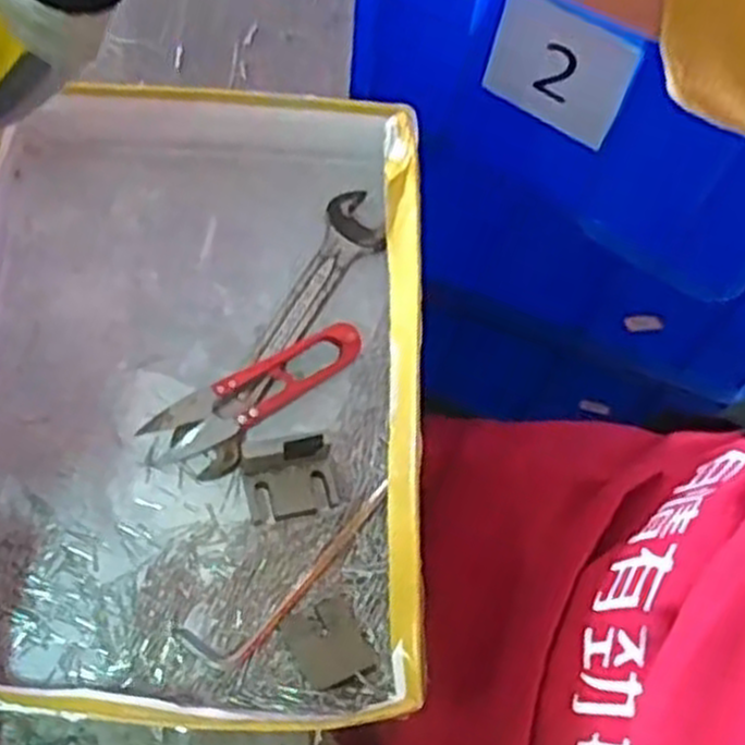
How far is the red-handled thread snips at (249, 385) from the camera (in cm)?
42.6
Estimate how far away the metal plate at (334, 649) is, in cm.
38.8
